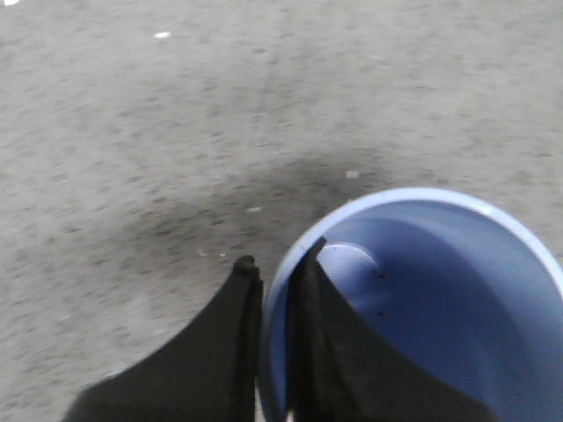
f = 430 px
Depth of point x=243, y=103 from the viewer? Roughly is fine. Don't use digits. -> two hundred nineteen millimetres
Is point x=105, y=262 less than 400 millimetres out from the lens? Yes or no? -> yes
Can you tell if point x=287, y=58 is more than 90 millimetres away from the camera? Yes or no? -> yes
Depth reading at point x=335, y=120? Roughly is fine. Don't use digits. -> two hundred twenty-one millimetres
